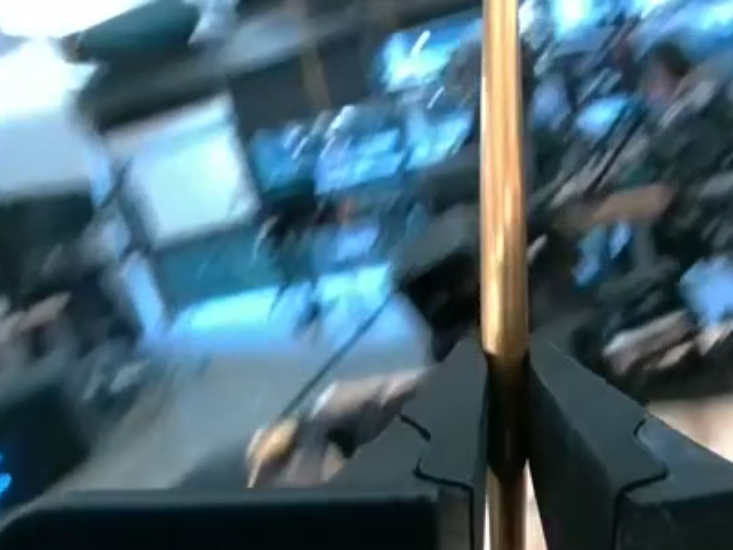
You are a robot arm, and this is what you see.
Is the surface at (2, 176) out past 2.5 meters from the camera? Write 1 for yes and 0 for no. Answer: 1
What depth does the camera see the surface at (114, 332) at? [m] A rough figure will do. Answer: 4.0 meters.
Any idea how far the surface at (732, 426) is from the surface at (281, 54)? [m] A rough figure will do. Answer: 3.6 meters.
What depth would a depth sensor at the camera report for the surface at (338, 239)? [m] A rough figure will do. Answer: 3.9 meters.
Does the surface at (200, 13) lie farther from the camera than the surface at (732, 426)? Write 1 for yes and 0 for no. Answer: 1
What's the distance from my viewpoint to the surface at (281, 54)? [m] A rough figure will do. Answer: 3.7 meters.
